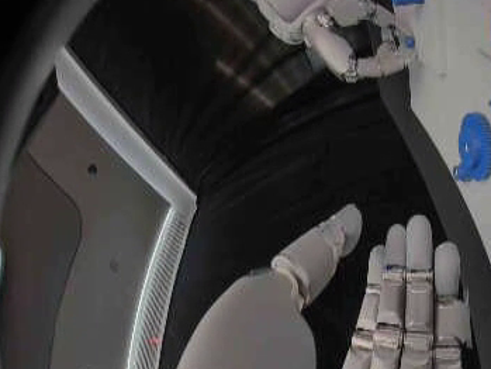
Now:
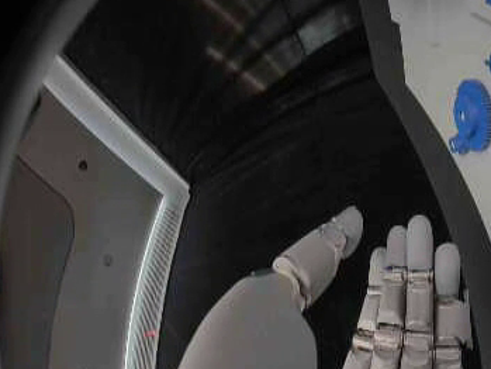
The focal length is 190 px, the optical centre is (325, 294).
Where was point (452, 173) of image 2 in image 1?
[454, 197]
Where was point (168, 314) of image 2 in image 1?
[171, 322]
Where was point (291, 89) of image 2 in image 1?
[299, 106]
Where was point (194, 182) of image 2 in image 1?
[202, 193]
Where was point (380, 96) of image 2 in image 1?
[385, 115]
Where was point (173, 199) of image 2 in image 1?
[181, 209]
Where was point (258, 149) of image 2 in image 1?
[265, 165]
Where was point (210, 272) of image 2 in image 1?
[215, 283]
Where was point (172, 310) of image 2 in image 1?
[176, 319]
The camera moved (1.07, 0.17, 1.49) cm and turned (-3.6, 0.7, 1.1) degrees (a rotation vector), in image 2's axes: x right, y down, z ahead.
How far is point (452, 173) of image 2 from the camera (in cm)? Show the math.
In image 1: (454, 197)
Lens distortion: too large to triangulate
Depth by eye ≈ 22.4 cm
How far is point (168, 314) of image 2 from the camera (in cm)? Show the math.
In image 1: (171, 322)
Lens distortion: too large to triangulate
Depth by eye ≈ 111.1 cm
